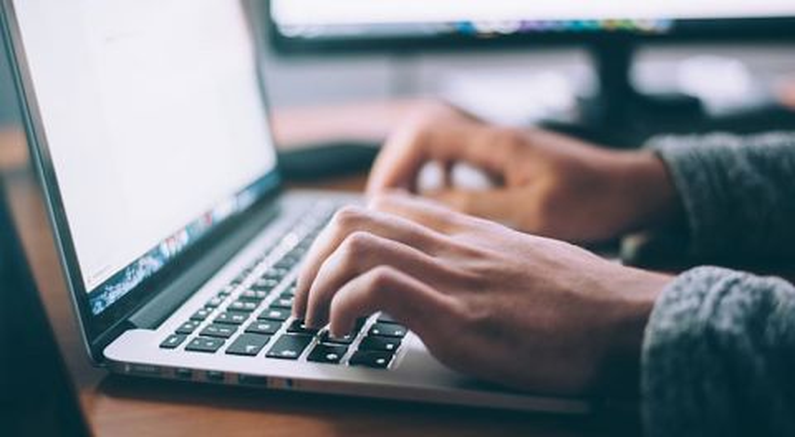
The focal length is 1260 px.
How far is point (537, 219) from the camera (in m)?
0.793
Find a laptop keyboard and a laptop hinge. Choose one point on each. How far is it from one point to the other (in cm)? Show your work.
Laptop keyboard: at (272, 320), depth ≈ 63.5 cm
Laptop hinge: at (201, 272), depth ≈ 70.9 cm
Difference across the image ≈ 5.2 cm
Depth difference = 70.9 - 63.5 = 7.4 cm
Distance = sqrt(difference across the image^2 + depth difference^2) = sqrt(5.2^2 + 7.4^2) = 9.0 cm
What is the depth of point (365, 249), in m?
0.598
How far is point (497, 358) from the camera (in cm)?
56.8
